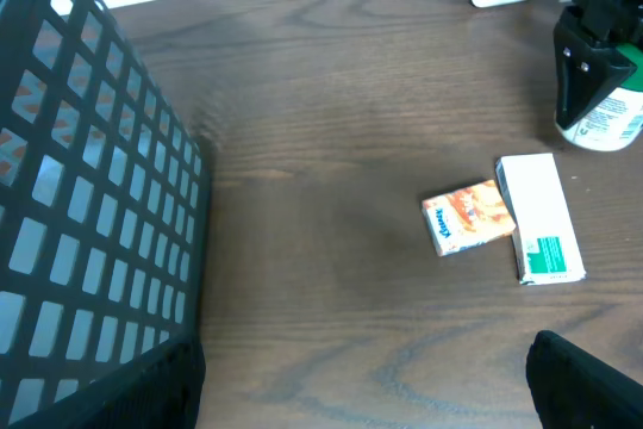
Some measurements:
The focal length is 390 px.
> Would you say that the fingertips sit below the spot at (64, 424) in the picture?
No.
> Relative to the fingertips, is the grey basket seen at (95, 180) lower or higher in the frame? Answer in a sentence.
In the frame, the grey basket seen at (95, 180) appears higher than the fingertips.
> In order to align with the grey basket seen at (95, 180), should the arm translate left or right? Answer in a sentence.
Measured against the claw, the grey basket lies left.
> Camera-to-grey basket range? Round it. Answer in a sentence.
From the lens, the grey basket is about 24 centimetres away.
